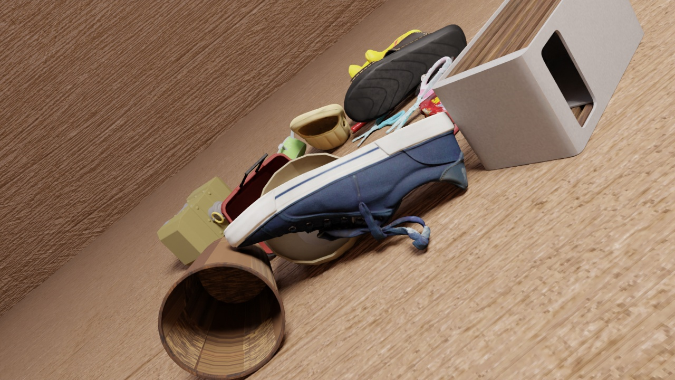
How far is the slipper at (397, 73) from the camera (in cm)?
93.1
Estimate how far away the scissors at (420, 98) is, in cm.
84.2
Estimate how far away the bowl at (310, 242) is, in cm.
64.3
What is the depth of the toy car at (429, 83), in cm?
87.4
